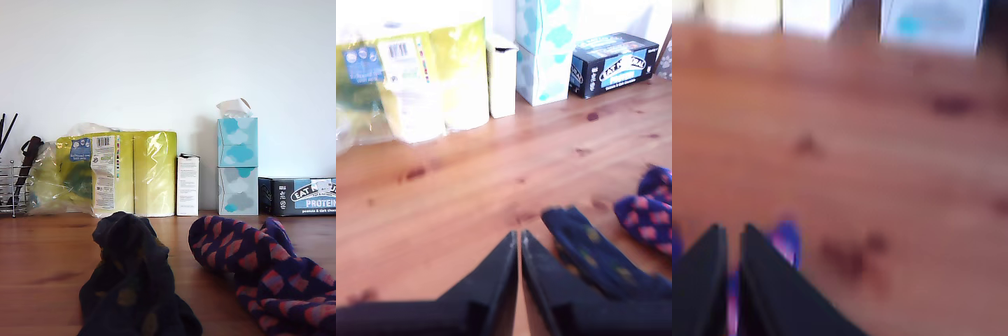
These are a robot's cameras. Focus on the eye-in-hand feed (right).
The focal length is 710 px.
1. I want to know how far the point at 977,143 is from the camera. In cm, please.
The camera is 62.3 centimetres from the point at 977,143.
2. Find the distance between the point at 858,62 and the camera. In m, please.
Looks like 0.727 metres.
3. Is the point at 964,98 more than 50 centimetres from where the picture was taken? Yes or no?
Yes
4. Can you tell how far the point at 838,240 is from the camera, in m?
Somewhere near 0.528 metres.
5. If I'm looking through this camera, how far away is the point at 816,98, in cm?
67.4 centimetres, roughly.
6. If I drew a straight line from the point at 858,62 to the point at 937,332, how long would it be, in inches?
About 13.1 inches.
